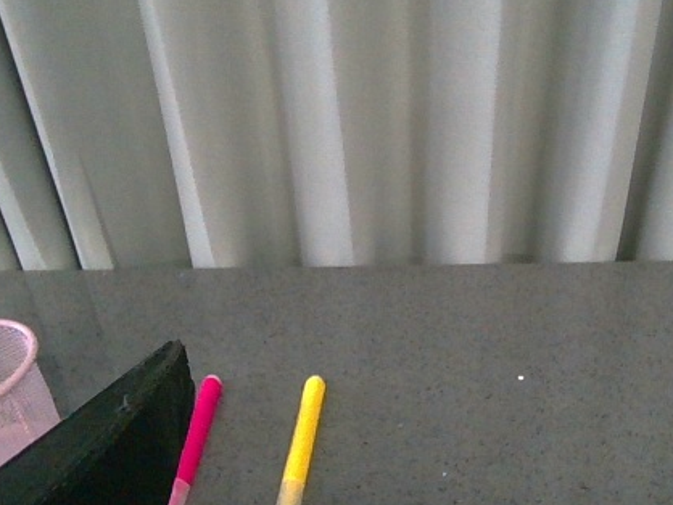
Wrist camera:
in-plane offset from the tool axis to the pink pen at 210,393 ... left 149 millimeters, then down 293 millimeters
